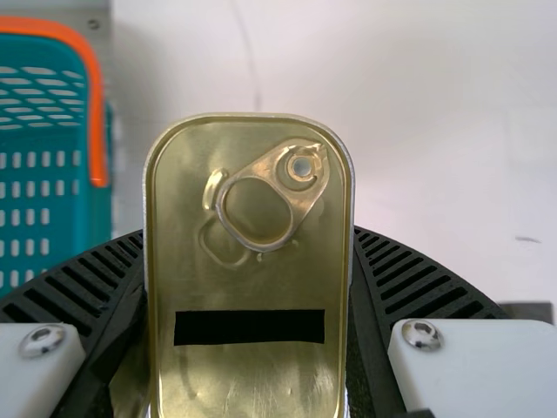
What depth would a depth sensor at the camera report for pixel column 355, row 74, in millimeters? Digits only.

309

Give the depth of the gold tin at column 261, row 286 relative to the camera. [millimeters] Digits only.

92

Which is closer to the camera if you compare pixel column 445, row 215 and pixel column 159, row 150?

pixel column 159, row 150

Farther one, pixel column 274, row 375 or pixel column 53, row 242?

pixel column 53, row 242

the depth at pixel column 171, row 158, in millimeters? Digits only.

89

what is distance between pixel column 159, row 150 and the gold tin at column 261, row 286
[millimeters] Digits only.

45

